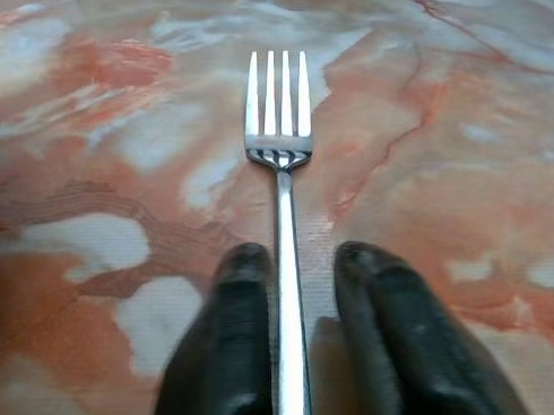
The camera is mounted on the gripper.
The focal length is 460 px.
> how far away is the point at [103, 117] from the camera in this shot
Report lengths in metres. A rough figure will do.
0.17 metres from the camera.
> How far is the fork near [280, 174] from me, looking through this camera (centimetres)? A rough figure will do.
Roughly 15 centimetres.
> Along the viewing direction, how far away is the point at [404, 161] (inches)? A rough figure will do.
The point at [404, 161] sits about 6 inches away.
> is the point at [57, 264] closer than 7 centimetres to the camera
Nope.
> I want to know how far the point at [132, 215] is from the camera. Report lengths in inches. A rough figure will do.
The point at [132, 215] sits about 5 inches away.
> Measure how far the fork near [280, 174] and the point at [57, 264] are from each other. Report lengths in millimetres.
About 72 millimetres apart.
